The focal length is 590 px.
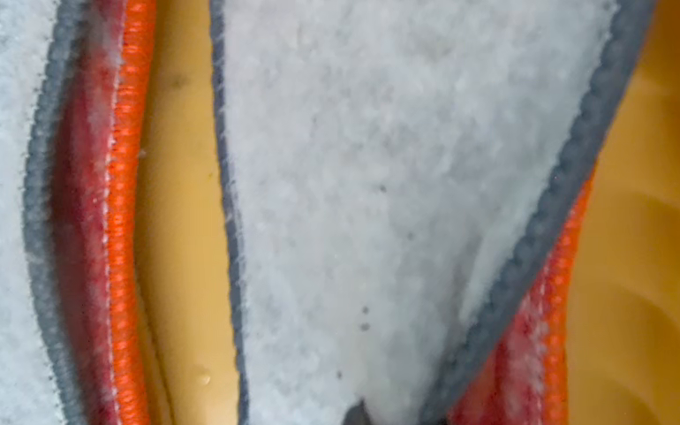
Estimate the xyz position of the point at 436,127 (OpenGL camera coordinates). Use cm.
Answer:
(1.4, 1.2, -8.5)

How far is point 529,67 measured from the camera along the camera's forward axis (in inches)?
2.97

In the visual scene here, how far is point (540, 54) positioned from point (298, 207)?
1.86 inches

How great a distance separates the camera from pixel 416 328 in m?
0.09

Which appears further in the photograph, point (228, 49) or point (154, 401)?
point (154, 401)

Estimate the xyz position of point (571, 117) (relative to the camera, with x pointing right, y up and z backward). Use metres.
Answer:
(0.030, 0.011, -0.074)

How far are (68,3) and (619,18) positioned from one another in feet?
0.36

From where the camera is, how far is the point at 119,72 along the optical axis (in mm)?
138

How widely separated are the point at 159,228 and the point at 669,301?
0.409 feet

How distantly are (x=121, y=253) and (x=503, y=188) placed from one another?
0.10 metres

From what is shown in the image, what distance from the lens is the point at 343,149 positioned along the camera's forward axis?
0.10m

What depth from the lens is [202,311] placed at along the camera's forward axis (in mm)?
170

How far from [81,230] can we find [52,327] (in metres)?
0.02

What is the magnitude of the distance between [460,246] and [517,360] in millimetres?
61

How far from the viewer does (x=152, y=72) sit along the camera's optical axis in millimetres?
155

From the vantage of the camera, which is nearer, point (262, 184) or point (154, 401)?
point (262, 184)

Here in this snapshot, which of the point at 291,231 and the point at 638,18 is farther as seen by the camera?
the point at 291,231

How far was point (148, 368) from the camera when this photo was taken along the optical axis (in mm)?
169

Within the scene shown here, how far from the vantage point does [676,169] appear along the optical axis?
0.12 m

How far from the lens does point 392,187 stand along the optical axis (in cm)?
9.1

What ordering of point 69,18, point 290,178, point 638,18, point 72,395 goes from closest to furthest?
1. point 638,18
2. point 290,178
3. point 69,18
4. point 72,395

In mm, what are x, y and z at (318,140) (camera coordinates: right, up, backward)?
(-3, 11, -99)

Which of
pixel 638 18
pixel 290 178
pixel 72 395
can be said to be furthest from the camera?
pixel 72 395
